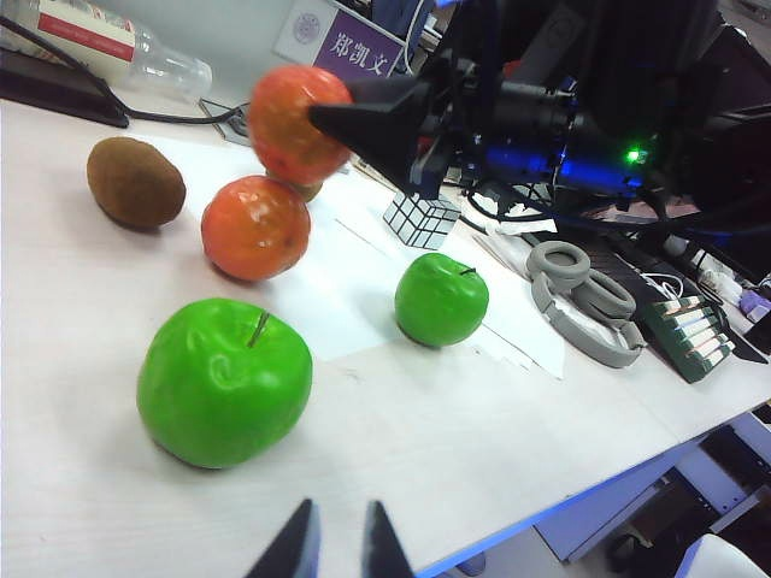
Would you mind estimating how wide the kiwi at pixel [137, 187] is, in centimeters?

7.1

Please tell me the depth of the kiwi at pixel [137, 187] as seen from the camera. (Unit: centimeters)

37.1

